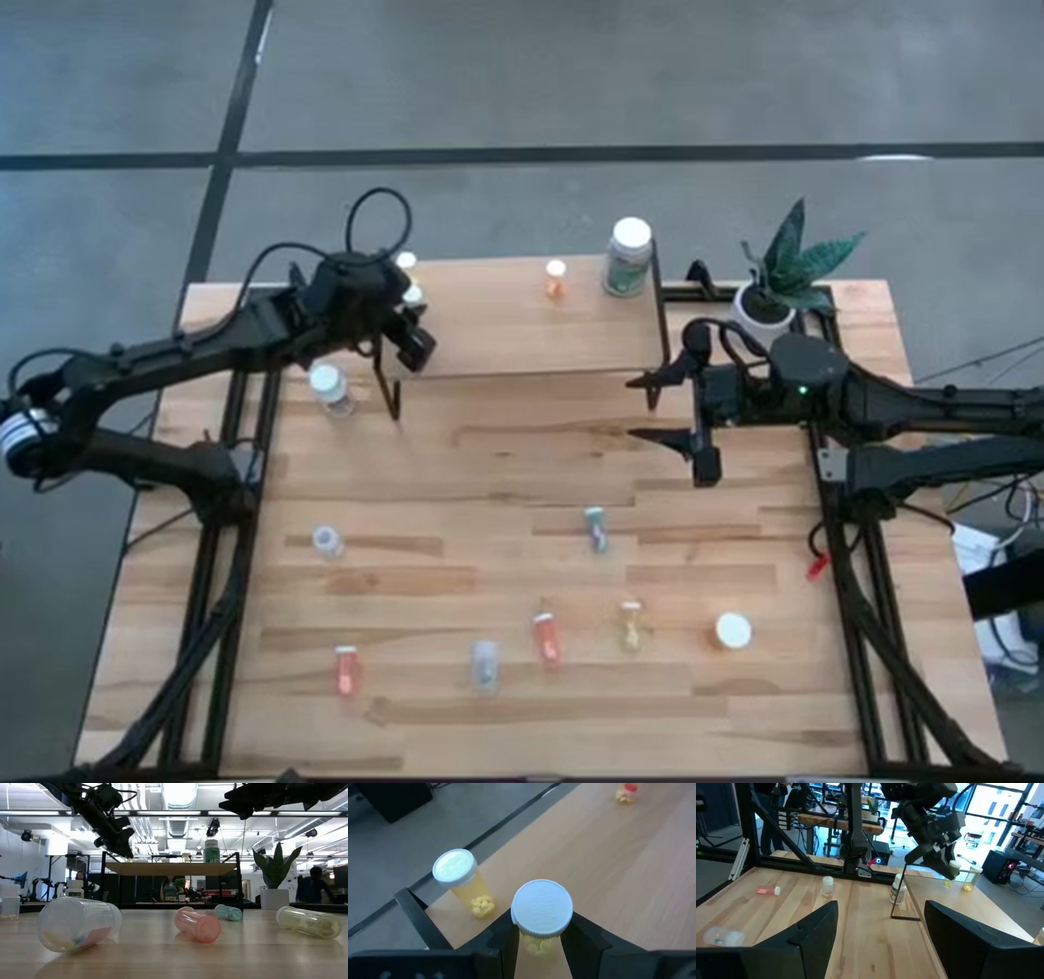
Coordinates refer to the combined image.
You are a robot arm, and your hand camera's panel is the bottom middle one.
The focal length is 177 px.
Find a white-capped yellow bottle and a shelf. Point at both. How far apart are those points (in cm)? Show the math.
White-capped yellow bottle: pixel (541, 913), depth ≈ 7.3 cm
Shelf: pixel (609, 864), depth ≈ 16.6 cm
Difference across the image ≈ 8.0 cm
Depth difference = 16.6 - 7.3 = 9.3 cm
Straight-line distance = sqrt(difference across the image^2 + depth difference^2) = sqrt(8.0^2 + 9.3^2) = 12.3 cm
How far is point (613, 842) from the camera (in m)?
0.181
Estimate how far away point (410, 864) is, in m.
1.582
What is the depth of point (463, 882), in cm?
10.4
